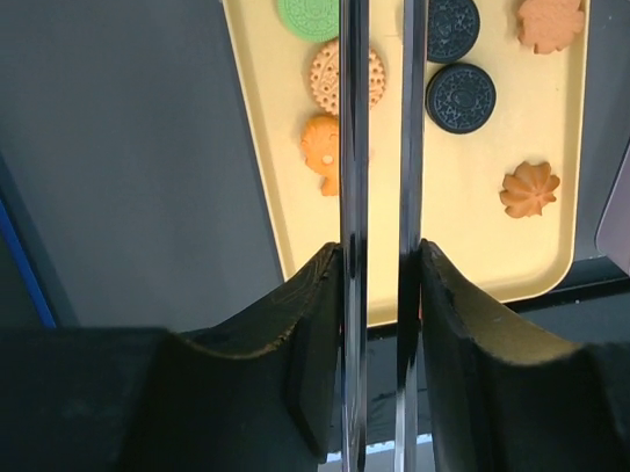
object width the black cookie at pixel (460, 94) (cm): 4.7
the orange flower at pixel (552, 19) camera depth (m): 0.280
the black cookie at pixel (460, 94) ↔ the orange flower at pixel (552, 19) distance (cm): 7.3
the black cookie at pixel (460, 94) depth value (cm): 29.1
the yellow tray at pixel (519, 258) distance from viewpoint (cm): 36.0
